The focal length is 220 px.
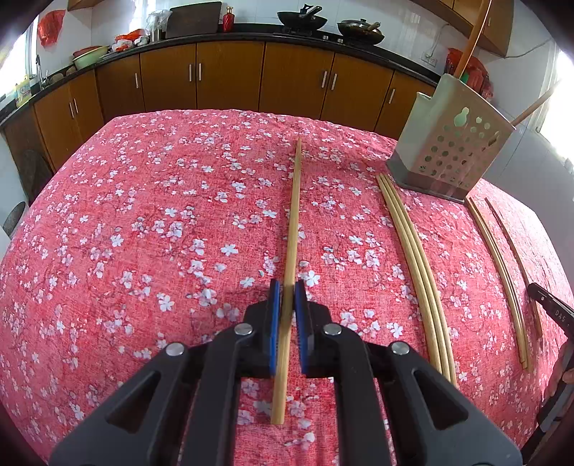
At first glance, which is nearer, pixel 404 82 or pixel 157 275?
pixel 157 275

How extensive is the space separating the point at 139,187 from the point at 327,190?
0.174m

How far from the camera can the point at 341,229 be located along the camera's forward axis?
0.549 ft

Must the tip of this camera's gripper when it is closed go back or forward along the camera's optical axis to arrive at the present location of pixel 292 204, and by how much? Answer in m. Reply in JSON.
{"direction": "forward", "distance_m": 0.041}

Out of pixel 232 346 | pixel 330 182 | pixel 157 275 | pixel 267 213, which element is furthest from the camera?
pixel 330 182

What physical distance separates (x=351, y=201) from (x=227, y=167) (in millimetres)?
118

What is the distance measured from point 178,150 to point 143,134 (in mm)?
82

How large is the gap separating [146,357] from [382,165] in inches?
11.57

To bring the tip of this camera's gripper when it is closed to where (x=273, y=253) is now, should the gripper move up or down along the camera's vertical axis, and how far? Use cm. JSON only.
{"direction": "up", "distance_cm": 2.2}

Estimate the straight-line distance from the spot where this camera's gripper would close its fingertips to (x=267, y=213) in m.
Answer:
0.064

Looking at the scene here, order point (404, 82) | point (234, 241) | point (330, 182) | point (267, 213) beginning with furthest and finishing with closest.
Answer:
point (404, 82) → point (330, 182) → point (267, 213) → point (234, 241)

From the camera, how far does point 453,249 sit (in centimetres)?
17.5

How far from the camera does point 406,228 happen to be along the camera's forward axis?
0.175m

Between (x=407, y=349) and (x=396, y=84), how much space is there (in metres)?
1.450

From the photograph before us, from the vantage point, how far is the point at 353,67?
926 millimetres

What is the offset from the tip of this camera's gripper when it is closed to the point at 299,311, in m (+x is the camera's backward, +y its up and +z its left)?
(0.038, 0.001, -0.006)

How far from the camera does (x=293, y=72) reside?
96.8 cm

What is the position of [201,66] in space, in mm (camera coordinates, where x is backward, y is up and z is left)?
(-884, 921, 466)

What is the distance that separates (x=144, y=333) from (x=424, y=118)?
29.1 cm

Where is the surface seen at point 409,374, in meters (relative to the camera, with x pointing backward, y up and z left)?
(-0.051, -0.045, -0.039)

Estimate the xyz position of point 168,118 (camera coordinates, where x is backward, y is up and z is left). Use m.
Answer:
(-0.257, 0.170, 0.172)

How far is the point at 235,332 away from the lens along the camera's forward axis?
0.075 metres

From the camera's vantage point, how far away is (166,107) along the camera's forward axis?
1.046 m

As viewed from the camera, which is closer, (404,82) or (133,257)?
(133,257)

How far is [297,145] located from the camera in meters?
0.235

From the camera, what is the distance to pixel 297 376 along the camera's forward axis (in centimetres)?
9.8

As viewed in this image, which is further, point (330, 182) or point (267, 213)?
point (330, 182)
